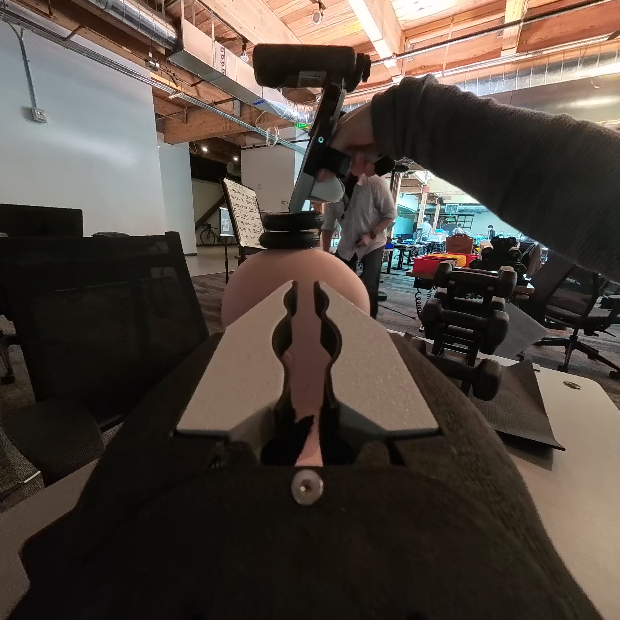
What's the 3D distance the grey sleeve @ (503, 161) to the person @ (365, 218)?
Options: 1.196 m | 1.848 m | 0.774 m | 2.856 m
1.848 m
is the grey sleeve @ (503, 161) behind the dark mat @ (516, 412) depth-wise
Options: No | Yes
No
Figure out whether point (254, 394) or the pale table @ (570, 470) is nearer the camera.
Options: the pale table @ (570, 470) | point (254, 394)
point (254, 394)
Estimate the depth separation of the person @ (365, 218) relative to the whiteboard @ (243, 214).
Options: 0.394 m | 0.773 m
0.773 m
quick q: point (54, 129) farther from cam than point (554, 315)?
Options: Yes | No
Yes
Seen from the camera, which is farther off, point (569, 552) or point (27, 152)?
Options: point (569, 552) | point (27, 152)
point (27, 152)
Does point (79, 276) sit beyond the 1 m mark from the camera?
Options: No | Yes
No
